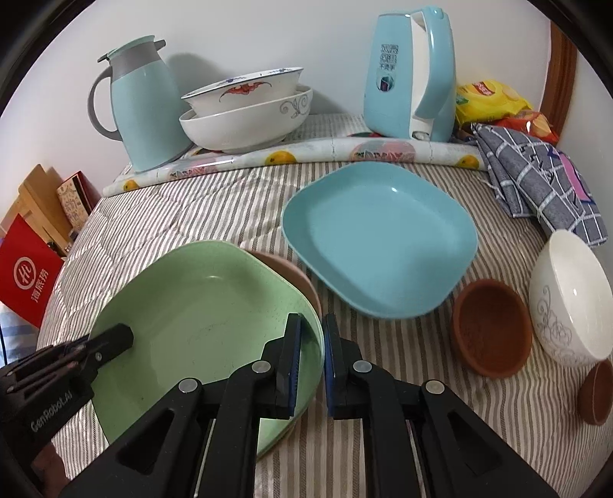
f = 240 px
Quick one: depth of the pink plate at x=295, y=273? 144 mm
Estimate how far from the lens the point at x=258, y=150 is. 267 mm
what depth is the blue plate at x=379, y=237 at 191 mm
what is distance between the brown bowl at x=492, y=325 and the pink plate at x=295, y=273 150 mm
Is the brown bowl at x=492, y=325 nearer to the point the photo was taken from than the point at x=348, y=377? no
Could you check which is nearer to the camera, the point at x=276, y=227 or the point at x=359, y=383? the point at x=359, y=383
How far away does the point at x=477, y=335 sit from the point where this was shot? 135 mm
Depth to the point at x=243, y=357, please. 129 mm
